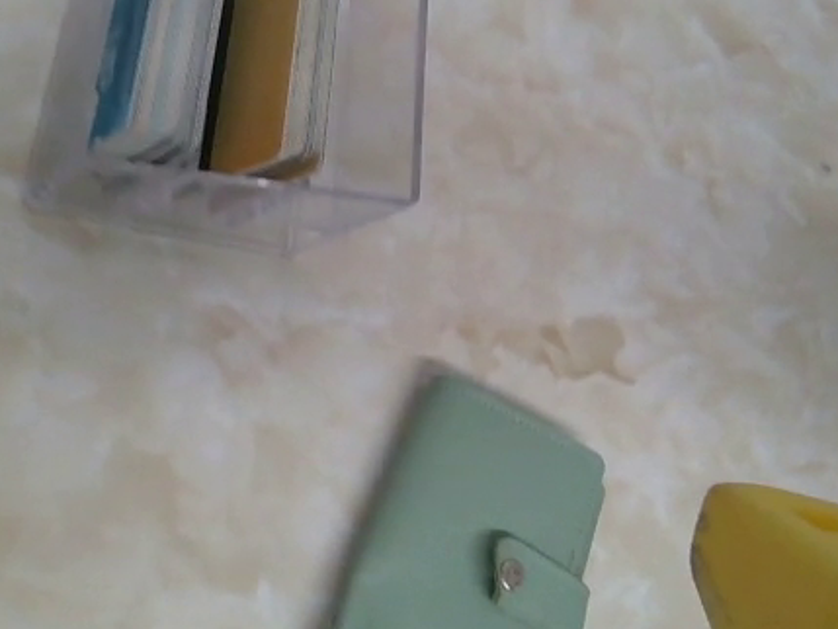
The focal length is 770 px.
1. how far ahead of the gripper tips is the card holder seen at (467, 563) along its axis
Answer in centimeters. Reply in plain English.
Measured along the approach axis, the fingertips are short of the card holder seen at (467, 563) by 11.3 centimeters.
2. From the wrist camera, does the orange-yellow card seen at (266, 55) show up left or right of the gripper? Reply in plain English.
Relative to the gripper, the orange-yellow card seen at (266, 55) is on the left.
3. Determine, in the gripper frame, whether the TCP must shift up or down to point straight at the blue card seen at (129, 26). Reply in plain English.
In the gripper's frame, the vertical direction toward the blue card seen at (129, 26) is up.
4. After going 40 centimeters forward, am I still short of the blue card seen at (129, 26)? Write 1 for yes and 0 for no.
0
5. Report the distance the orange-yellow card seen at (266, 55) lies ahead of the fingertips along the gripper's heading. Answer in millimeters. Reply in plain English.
Looking down the gripper's axis, the fingertips are behind the orange-yellow card seen at (266, 55) by 169 millimeters.
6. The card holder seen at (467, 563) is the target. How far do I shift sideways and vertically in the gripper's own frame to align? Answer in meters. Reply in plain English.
The sideways and vertical offset from the gripper's axis to the card holder seen at (467, 563) is 0.052 meters right and 0.139 meters down.
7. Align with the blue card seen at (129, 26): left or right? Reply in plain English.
Aligning the TCP with the blue card seen at (129, 26) requires a shift to the left.
